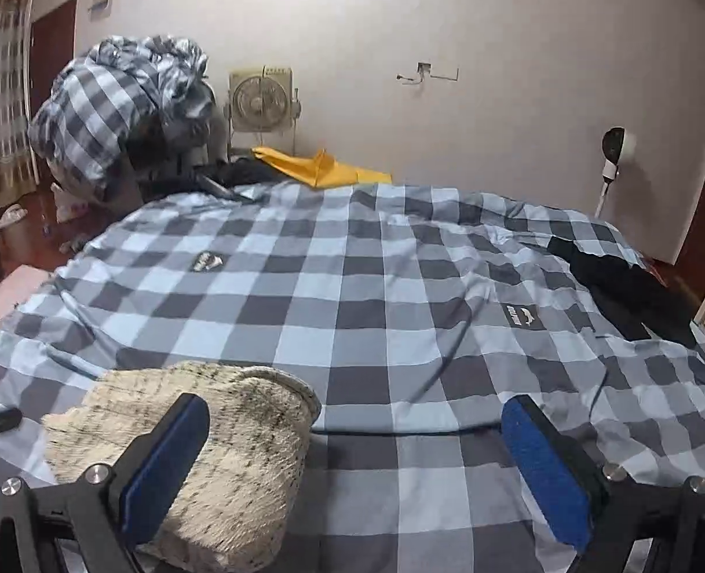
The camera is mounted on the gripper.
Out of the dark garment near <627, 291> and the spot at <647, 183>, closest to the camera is the dark garment near <627, 291>.
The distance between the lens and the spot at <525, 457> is 90 mm.
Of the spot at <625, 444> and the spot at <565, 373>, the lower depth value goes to the spot at <625, 444>.
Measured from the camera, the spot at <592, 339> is 537 mm away.
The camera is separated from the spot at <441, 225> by 887 mm.
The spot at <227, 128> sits 1970 mm from the camera.
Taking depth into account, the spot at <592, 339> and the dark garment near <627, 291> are 228 mm apart.
